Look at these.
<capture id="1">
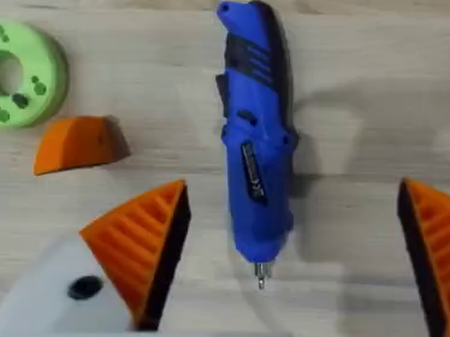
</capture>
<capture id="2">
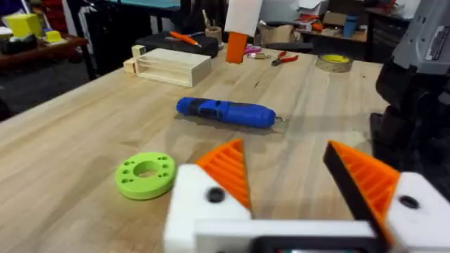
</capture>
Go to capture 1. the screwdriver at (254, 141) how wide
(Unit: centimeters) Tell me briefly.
Width-wise, the screwdriver at (254, 141) comes in at 5.6 cm.
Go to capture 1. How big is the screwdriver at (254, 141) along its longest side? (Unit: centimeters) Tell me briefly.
In real life, the screwdriver at (254, 141) is about 19.8 cm long.
